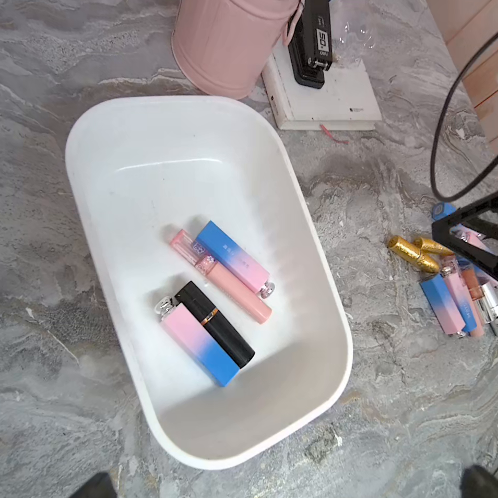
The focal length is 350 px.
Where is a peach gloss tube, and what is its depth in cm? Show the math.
Pixel: (194, 253)
Endpoints: (174, 236), (267, 318)
Apparent span = √((267 - 174)² + (318 - 236)²) = 124 px
True span ≈ 10.2 cm
Distance = focal length × true span / apparent span = 350 × 10.2 / 124 = 28.8 cm
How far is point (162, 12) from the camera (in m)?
0.347
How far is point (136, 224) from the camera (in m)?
0.289
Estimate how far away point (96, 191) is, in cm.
27.9
